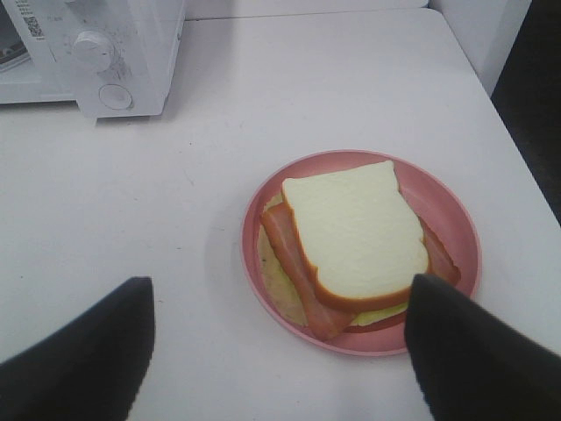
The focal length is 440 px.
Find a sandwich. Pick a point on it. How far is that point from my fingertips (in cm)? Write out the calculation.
Where the fingertips would meet: pixel (281, 307), depth ≈ 12.0 cm
Sandwich: pixel (344, 245), depth ≈ 35.6 cm
Forward = object depth − fingertip depth = 35.6 − 12.0 = 23.6 cm
Right of the fingertips ≈ 5.2 cm
Down from the fingertips ≈ 1.0 cm
Straight-line distance = √(forward² + right² + down²) = √(23.6² + 5.2² + 1.0²) = 24.2 cm
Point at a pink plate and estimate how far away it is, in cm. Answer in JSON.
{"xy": [433, 202], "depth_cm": 42.2}
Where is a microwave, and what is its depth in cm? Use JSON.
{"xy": [102, 54], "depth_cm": 43.9}
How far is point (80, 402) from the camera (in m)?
0.078
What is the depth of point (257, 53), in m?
0.628
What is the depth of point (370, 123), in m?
0.527
